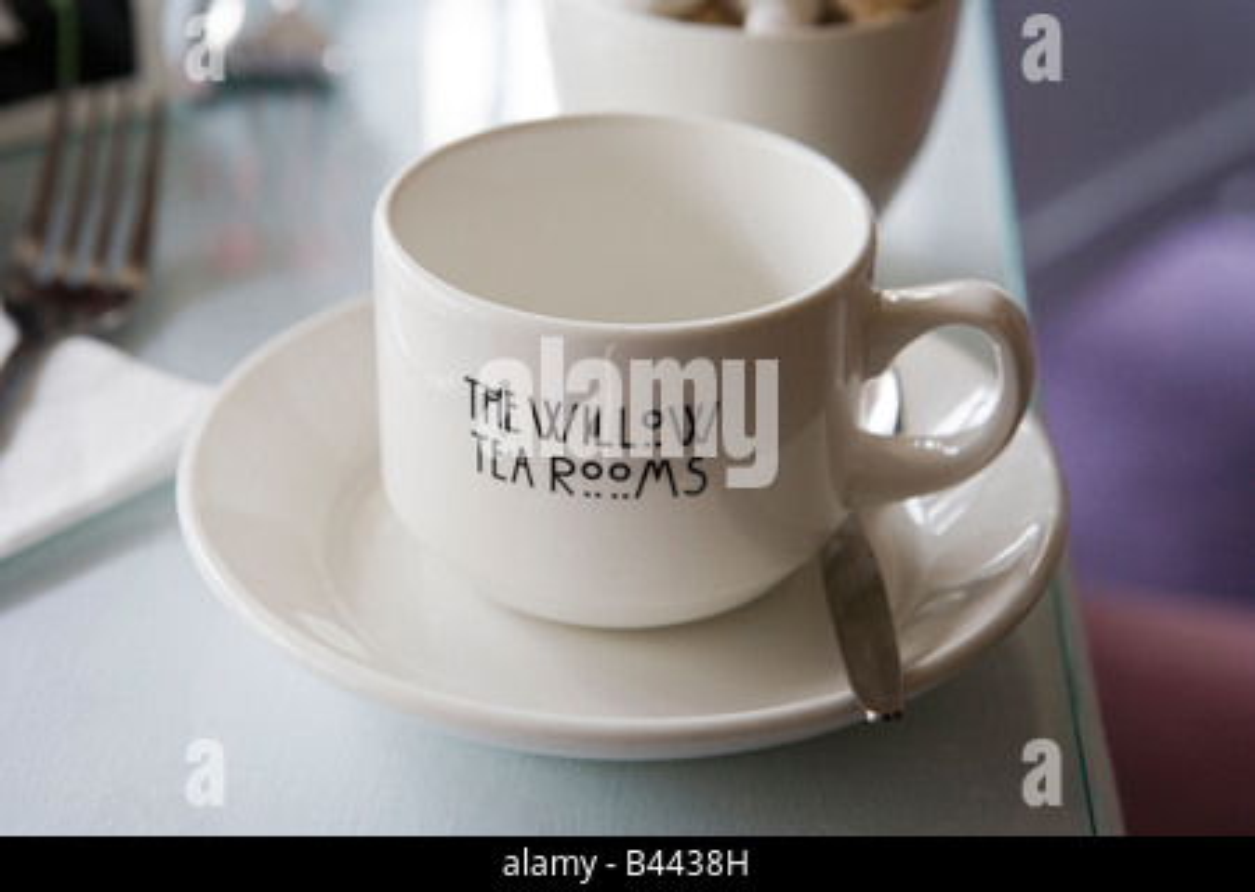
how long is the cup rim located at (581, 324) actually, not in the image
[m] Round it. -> 0.08
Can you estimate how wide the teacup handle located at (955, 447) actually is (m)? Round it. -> 0.03
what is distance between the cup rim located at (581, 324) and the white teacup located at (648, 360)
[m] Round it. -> 0.01
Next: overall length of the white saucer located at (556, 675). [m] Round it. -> 0.13
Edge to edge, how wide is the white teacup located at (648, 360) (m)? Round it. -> 0.08
